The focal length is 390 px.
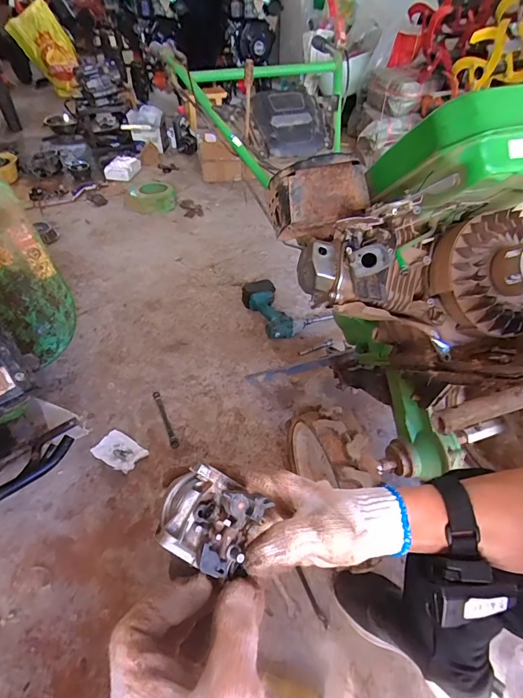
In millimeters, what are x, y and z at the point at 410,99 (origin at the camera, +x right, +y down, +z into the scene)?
(851, -1425, 2242)

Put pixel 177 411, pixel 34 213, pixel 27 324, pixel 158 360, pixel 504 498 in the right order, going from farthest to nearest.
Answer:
pixel 34 213 > pixel 158 360 > pixel 177 411 > pixel 27 324 > pixel 504 498

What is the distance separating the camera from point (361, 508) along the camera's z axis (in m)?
0.308

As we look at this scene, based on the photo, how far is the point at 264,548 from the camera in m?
0.264

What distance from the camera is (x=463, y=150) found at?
0.426 m

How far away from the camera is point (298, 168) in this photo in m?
0.535

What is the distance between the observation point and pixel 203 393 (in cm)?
118.1

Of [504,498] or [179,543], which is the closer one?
[179,543]

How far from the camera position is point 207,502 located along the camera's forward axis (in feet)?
0.863

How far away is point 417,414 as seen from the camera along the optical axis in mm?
790

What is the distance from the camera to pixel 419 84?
209.3 centimetres

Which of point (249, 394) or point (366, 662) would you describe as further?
point (249, 394)

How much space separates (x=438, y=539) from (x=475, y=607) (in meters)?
0.052

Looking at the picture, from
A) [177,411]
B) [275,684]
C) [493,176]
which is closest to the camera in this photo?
[493,176]

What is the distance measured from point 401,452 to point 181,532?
64.8 cm

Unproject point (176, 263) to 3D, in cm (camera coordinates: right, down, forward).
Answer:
(-38.2, -38.4, 177.1)

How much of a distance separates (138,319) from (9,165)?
5.426 feet

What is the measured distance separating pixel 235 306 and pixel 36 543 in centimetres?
97.8

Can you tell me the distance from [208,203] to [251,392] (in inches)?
60.47

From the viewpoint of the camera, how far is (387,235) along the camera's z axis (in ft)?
1.682

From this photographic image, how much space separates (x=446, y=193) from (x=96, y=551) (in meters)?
0.906

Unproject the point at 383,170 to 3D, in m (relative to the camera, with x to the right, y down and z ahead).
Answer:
(0.182, -0.266, 0.585)
